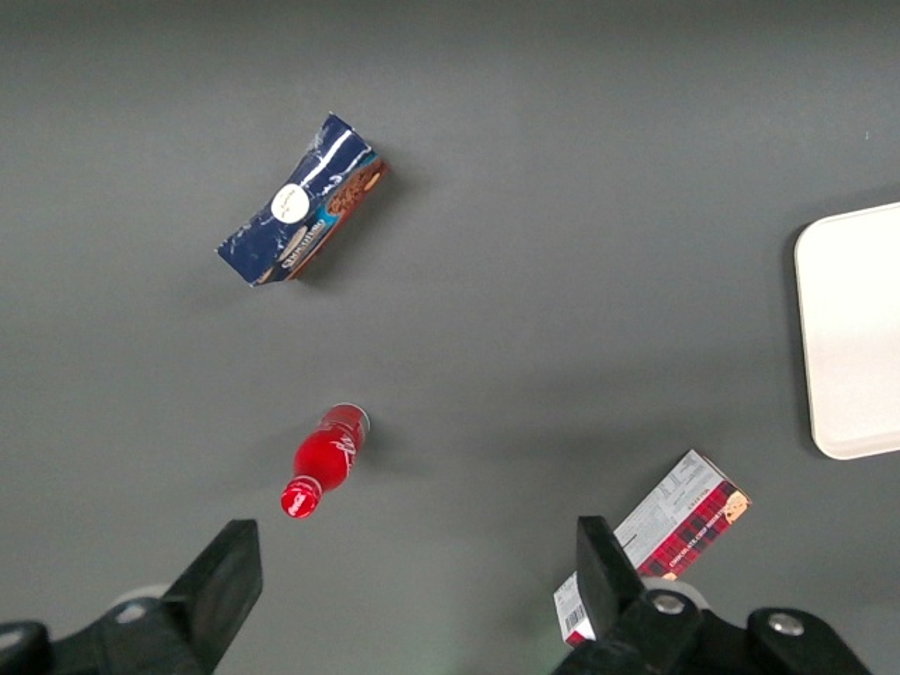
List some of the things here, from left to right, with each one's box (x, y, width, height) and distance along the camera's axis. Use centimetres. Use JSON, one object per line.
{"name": "red bottle", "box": [281, 404, 89, 115], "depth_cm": 45.5}
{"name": "red plaid cookie box", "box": [554, 450, 197, 195], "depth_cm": 54.0}
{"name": "white plastic tray", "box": [795, 204, 105, 256], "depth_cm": 56.9}

